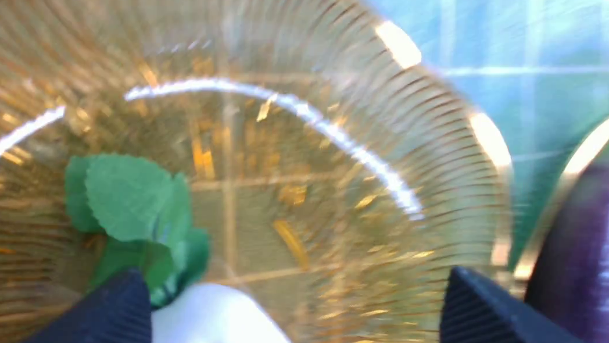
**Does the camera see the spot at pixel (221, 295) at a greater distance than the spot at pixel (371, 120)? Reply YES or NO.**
NO

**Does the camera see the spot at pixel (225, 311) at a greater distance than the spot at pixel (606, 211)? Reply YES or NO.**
NO

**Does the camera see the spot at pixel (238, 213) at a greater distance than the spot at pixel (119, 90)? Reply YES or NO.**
YES

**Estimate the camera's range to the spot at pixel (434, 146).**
20.3 centimetres

